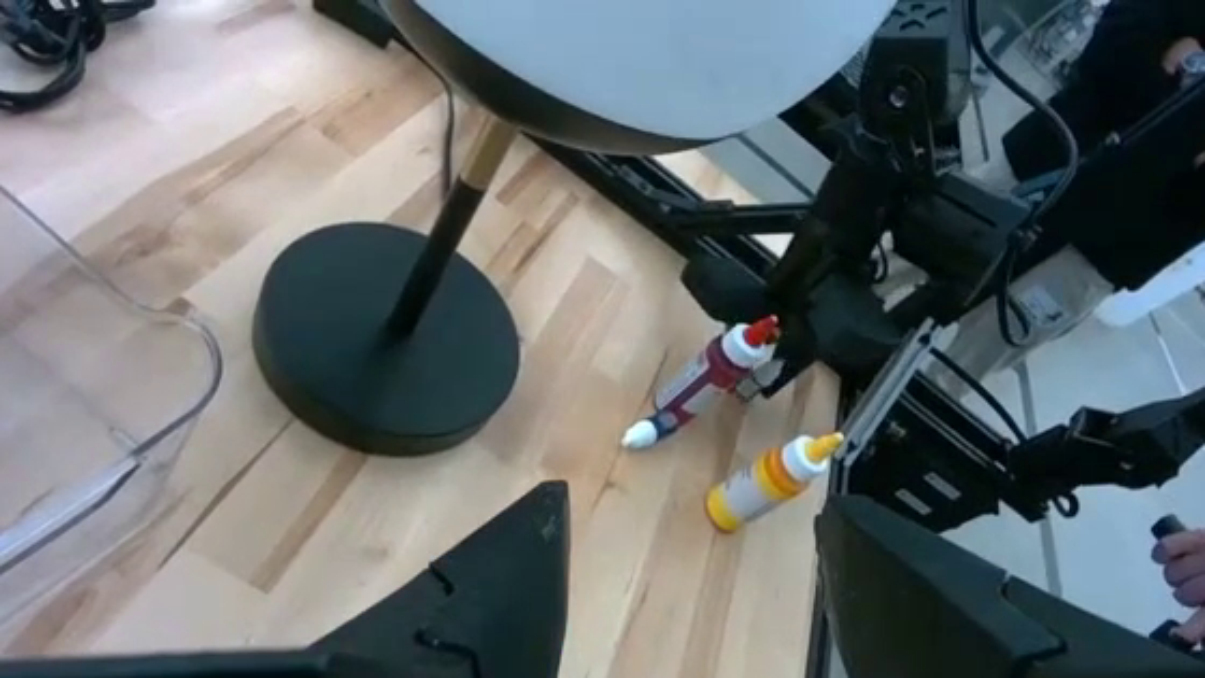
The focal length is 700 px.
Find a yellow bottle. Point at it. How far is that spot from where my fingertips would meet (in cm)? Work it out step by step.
Where the fingertips would meet: at (703, 516), depth: about 11.0 cm
Yellow bottle: at (773, 481), depth: about 45.8 cm
Ahead = object depth - fingertip depth = 45.8 - 11.0 = 34.8 cm
Right of the fingertips: about 7.8 cm
Down from the fingertips: about 3.8 cm
Distance = sqrt(ahead^2 + right^2 + down^2) = sqrt(34.8^2 + 7.8^2 + 3.8^2) = 35.9 cm
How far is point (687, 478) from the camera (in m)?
0.510
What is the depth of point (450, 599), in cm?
6.7
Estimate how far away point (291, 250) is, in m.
0.393
